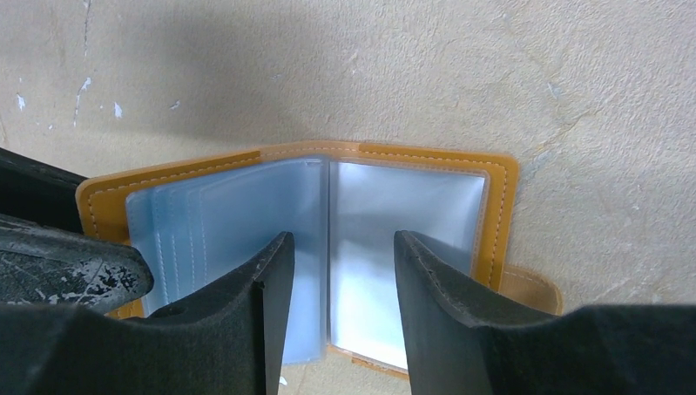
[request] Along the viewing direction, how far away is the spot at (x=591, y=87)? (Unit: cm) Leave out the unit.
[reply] 11.8
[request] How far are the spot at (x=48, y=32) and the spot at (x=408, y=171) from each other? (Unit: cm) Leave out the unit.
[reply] 19.0
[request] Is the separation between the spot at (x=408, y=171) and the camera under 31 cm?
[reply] yes
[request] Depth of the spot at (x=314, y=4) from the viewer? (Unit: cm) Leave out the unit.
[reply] 13.8
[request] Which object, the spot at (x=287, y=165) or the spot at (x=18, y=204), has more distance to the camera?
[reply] spot at (x=287, y=165)
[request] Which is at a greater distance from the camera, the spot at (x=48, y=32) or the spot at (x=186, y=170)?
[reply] spot at (x=48, y=32)
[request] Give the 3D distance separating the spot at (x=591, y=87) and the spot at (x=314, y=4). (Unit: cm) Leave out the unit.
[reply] 9.8
